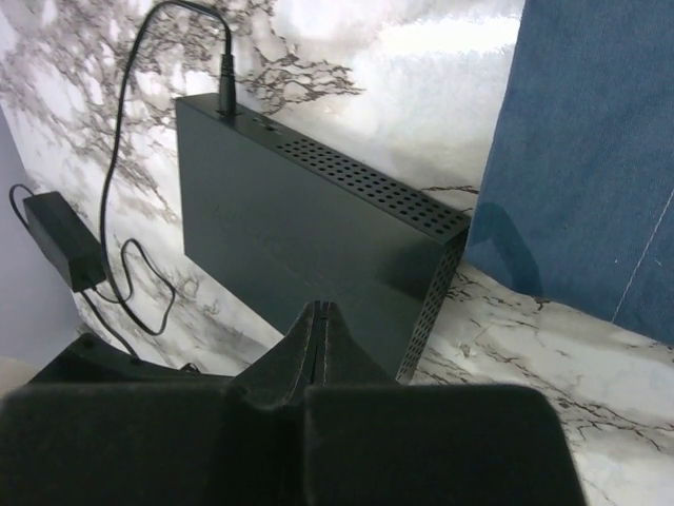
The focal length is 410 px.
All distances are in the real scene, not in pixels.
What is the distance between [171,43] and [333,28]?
0.121m

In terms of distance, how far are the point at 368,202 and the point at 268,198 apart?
57 millimetres

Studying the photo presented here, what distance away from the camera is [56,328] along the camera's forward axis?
2.160ft

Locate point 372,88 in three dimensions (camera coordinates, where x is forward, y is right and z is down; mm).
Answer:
(161, 13, -65)

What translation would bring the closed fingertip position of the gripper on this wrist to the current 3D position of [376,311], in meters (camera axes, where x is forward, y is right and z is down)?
(0.019, 0.021, 0.003)

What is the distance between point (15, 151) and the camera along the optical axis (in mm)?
540

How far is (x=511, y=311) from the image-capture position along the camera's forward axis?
158mm

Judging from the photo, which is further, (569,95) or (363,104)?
(363,104)

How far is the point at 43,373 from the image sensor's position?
0.809ft

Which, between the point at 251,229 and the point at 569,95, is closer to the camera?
the point at 569,95

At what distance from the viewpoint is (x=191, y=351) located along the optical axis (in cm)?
38.9

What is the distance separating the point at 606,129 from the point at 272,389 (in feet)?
0.352

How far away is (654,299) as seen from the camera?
0.113 m

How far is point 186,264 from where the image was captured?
32.5cm

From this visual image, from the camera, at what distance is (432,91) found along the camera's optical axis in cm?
14.6

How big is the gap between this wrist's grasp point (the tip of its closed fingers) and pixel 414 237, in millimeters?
41

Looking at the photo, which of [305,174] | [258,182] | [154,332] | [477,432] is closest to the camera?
[477,432]

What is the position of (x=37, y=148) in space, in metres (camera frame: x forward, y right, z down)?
(0.467, -0.346, -0.122)

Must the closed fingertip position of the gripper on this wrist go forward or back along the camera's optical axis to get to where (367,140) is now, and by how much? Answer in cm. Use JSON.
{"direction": "forward", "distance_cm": 2.2}

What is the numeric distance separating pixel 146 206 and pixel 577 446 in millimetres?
325

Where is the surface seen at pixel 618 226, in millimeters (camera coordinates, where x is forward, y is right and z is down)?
(114, 78, -8)

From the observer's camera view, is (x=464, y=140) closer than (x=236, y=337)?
Yes

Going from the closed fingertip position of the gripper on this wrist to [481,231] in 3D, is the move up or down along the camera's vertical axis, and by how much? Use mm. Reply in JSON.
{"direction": "up", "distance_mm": 27}

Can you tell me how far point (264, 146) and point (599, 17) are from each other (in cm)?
12.3

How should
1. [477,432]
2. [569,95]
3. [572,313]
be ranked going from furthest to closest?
1. [572,313]
2. [569,95]
3. [477,432]

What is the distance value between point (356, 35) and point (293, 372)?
13.1 centimetres

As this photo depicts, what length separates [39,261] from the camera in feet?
1.988
